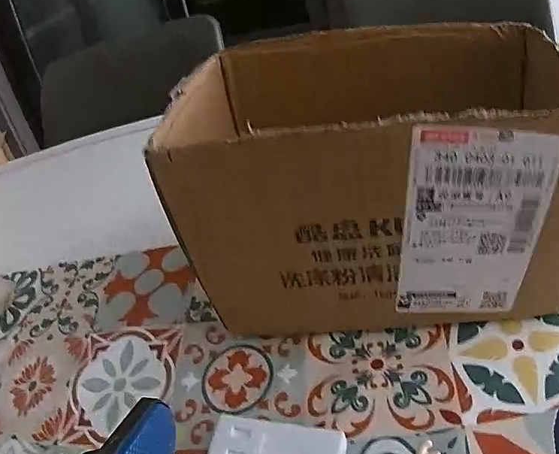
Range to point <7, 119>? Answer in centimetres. Maybe 161.1 centimeters.
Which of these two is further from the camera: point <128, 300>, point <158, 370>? Point <128, 300>, by depth.
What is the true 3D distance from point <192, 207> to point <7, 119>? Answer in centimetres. Best guess: 180.3 centimeters.
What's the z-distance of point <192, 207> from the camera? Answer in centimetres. That's 23.2 centimeters.
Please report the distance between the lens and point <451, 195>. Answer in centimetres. It's about 20.8 centimeters away.
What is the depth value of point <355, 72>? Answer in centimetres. The camera is 31.9 centimeters from point <355, 72>.
